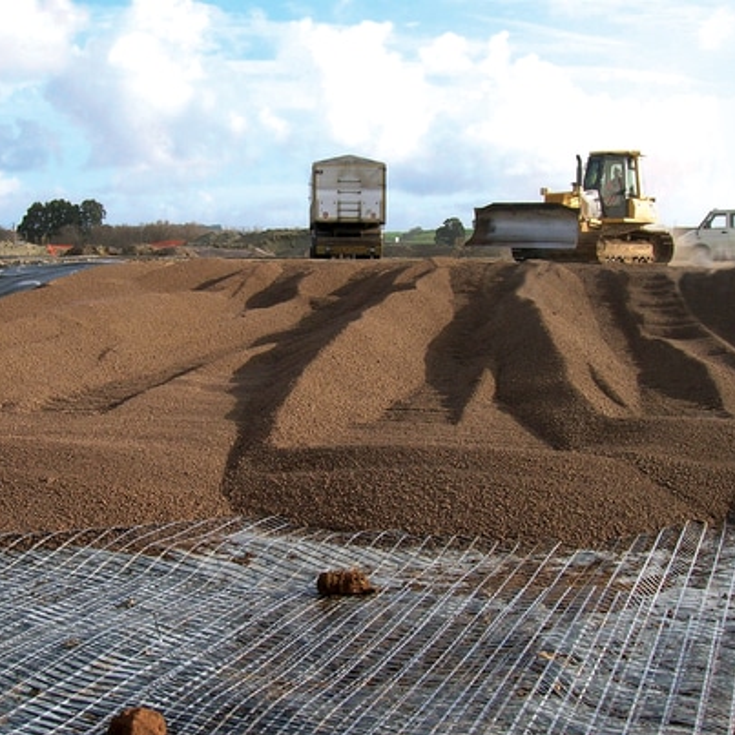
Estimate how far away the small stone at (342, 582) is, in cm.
455.5
